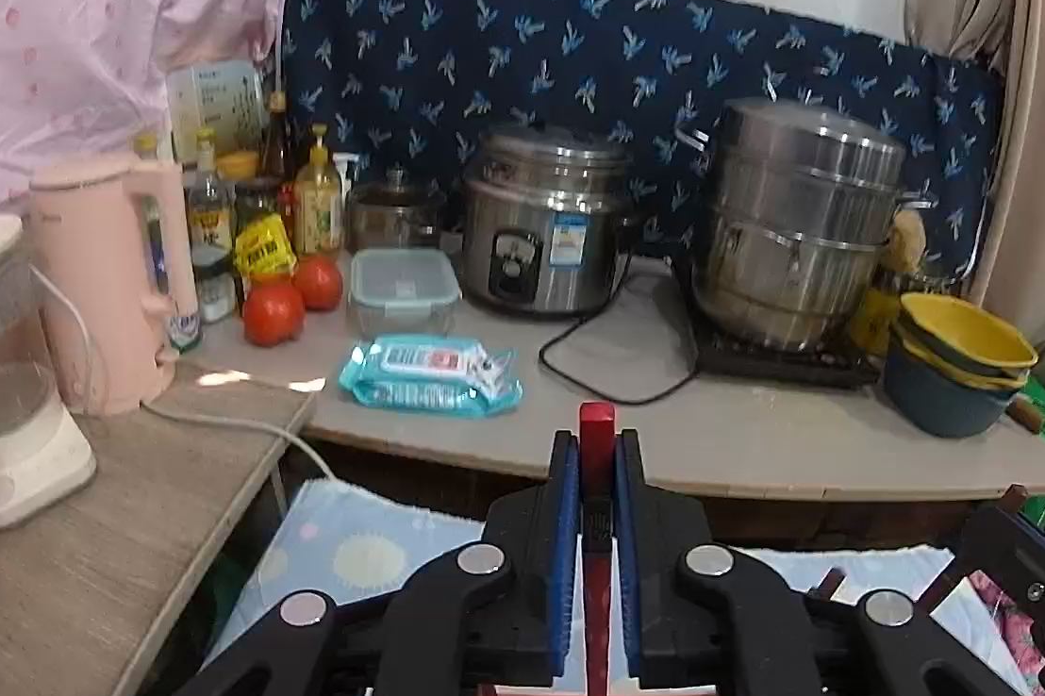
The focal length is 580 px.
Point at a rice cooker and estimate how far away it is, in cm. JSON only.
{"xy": [548, 222], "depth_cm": 79.0}
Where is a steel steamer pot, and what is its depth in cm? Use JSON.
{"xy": [803, 222], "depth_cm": 70.1}
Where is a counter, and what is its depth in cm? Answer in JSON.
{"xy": [784, 429], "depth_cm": 69.0}
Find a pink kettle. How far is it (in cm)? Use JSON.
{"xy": [114, 288], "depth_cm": 41.2}
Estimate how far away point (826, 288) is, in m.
0.739
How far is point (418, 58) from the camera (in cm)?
98.4
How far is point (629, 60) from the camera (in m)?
0.972
